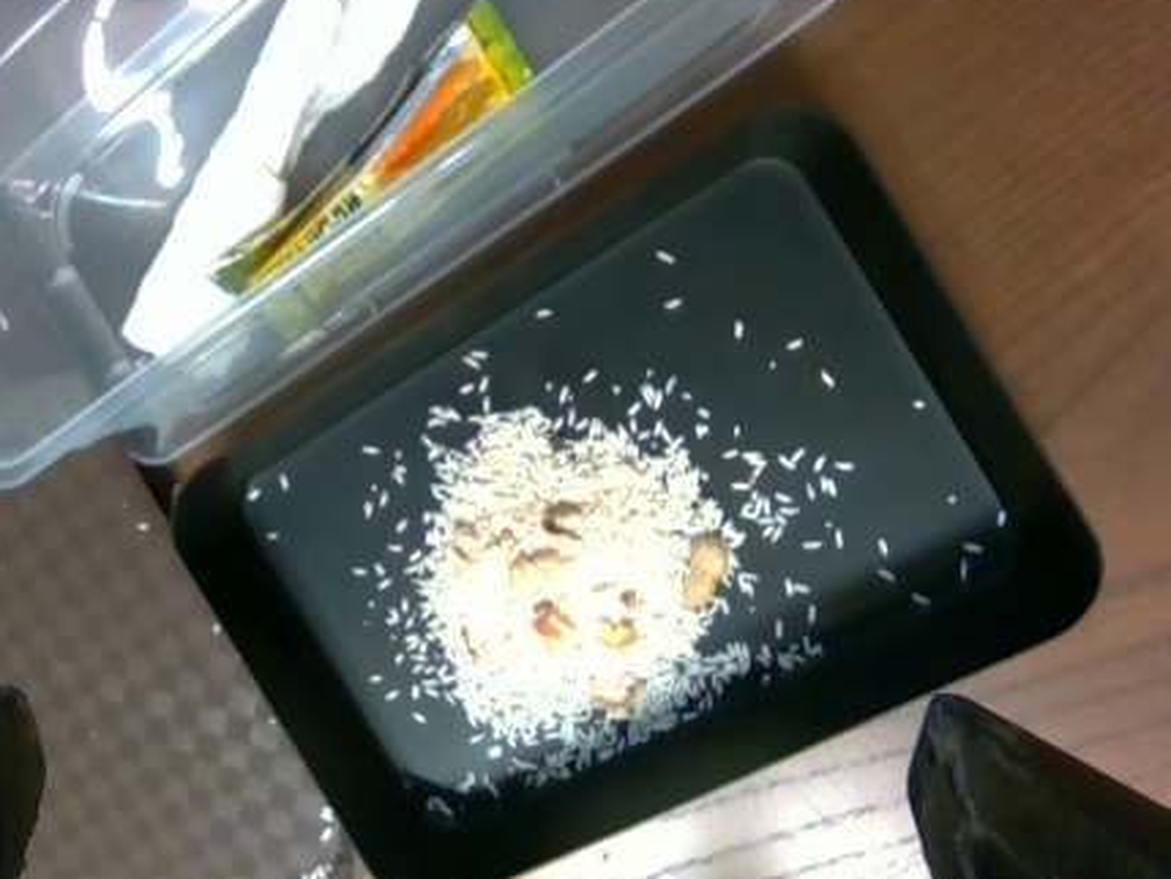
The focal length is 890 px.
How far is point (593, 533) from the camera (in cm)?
33.1
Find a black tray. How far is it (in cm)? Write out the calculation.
Pixel: (760, 236)
Opposite edges: (297, 742), (968, 337)
Apparent span = sqrt((968 - 297)^2 + (742 - 337)^2) = 784 px
True span ≈ 28.3 cm
Distance = focal length * true span / apparent span = 890 * 28.3 / 784 = 32.1 cm
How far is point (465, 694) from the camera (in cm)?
35.3
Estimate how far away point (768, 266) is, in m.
0.307
